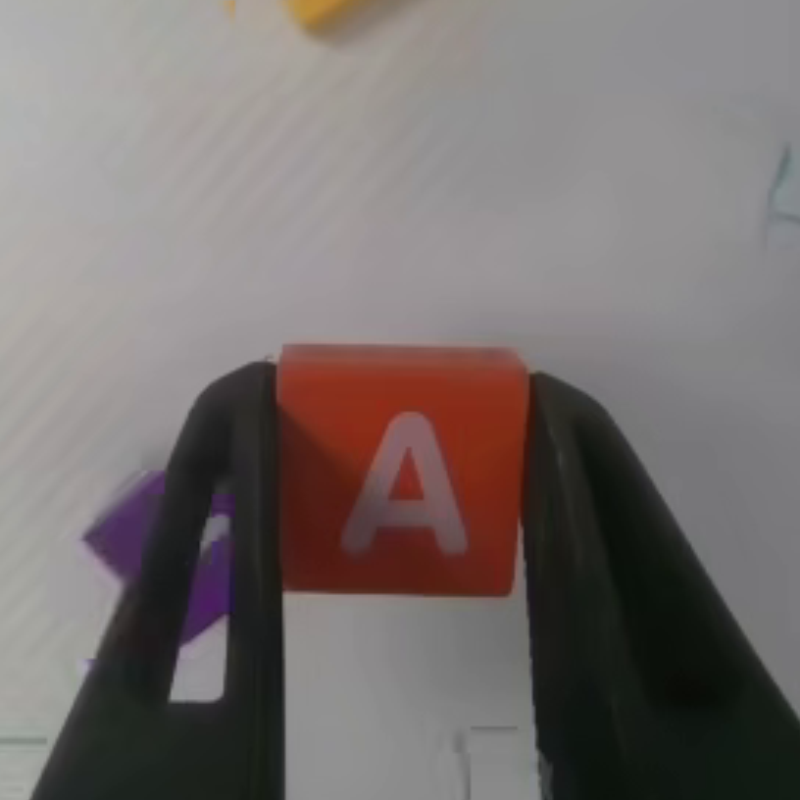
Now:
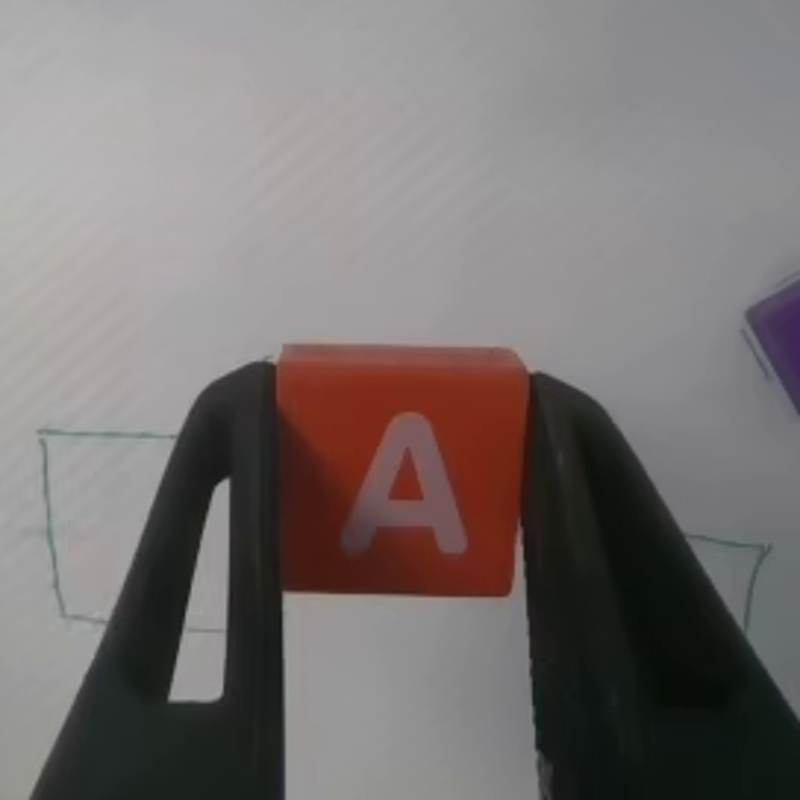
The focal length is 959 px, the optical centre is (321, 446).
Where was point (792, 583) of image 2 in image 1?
hidden
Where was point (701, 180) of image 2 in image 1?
[17, 382]
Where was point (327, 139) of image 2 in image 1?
out of view
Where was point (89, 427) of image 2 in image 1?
out of view
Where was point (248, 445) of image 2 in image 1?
on the gripper
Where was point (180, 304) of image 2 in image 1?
out of view
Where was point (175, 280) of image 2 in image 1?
out of view
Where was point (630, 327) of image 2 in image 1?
out of view
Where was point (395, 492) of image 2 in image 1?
moved
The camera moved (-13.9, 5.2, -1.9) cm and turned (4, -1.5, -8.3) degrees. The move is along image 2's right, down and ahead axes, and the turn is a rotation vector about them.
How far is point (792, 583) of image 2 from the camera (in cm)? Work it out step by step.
Same point in image 1: hidden, so can't triangulate
Depth ≈ 22.5 cm
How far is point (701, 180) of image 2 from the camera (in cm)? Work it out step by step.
Same point in image 1: (17, 382)
Lens distortion: small
Without the rotation = (17, 382) rotated by (-4, 1.5, 8.3) degrees = (53, 408)
Parallax in x = 53 − 701 = -648 px
Pixels from centre = 53 − 321 = -268 px
Depth = (focal length × move right − pixels from centre × move ahead) / parallax = (959 × (-13.9) − (-268) × (-1.9)) / (-648) = (-13330.1 − 509.2) / (-648) = -13839.3 / (-648) = 21.4 cm
